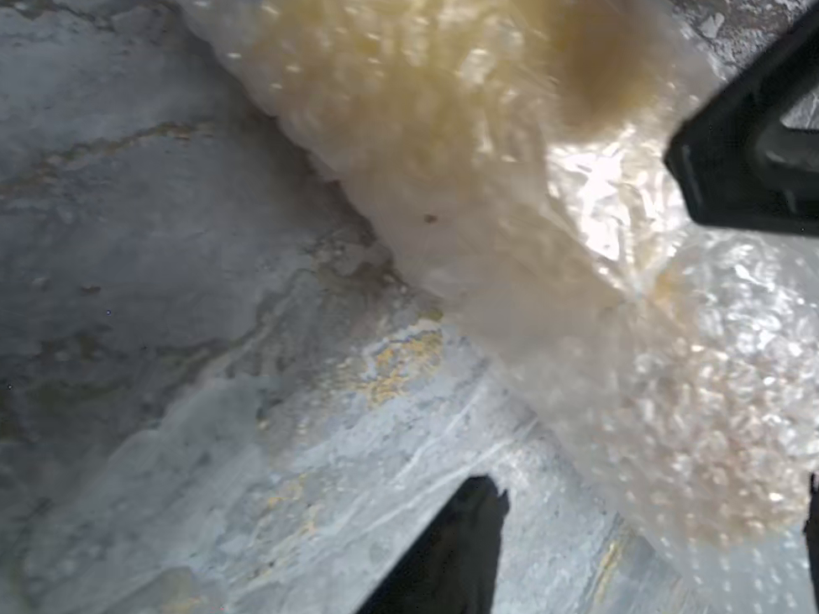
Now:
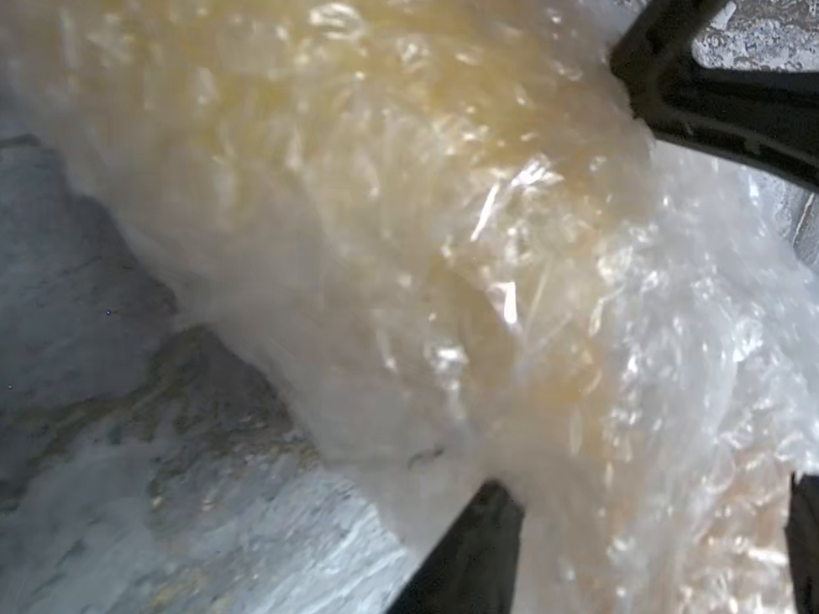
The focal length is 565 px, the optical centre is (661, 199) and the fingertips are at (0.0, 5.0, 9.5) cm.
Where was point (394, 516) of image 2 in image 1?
[449, 446]
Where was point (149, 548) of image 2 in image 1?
[258, 462]
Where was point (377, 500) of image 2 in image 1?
[435, 432]
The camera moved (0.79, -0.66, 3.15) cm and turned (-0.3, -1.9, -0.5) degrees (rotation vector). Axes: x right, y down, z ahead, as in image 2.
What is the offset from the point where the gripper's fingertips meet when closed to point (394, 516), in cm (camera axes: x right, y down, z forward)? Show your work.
In image 1: (449, 446)
Lens distortion: small
Without the rotation = (449, 446) rotated by (0.3, 1.9, 0.5) degrees = (468, 438)
Parallax in y = 438 - 516 = -78 px
Pixels from centre = 438 - 199 = 239 px
Depth = (focal length * move down - pixels from centre * move ahead) / parallax = (565 * (-0.66) - 239 * 3.15) / (-78) = (-372.9 - 752.85) / (-78) = -1125.75 / (-78) = 14.4 cm
Right of the camera: about -6.9 cm
Down from the camera: about 7.6 cm
From the fingertips = (right, down, depth) - fingertips = (-6.9, 7.6, 14.4) - (0.0, 5.0, 9.5) = (-6.9, 2.6, 4.9) cm
Between the fingers? no
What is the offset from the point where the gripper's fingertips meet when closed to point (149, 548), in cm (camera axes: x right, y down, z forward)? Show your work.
In image 1: (258, 462)
Lens distortion: small
Without the rotation = (258, 462) rotated by (0.3, 1.9, 0.5) degrees = (284, 449)
Parallax in x = 284 - 149 = 135 px
Pixels from centre = 284 - 661 = -377 px
Depth = (focal length * move right - pixels from centre * move ahead) / parallax = (565 * 0.79 - (-377) * 3.15) / 135 = (446.35 - (-1187.55)) / 135 = 1633.9 / 135 = 12.1 cm
Right of the camera: about -11.0 cm
Down from the camera: about 7.1 cm
From the fingertips = (right, down, depth) - fingertips = (-11.0, 7.1, 12.1) - (0.0, 5.0, 9.5) = (-11.0, 2.1, 2.6) cm
Between the fingers? no
